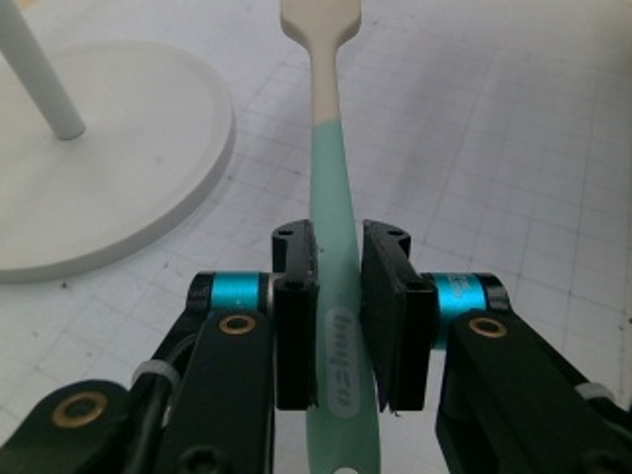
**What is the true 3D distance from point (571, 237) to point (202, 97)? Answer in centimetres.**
approx. 23.6 cm

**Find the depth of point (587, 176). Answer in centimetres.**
approx. 25.3 cm

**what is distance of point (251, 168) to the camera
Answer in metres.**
approx. 0.260 m

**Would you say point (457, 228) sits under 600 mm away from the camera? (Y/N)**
Y

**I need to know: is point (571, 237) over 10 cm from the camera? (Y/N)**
Y

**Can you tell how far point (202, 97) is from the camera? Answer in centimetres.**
approx. 28.3 cm

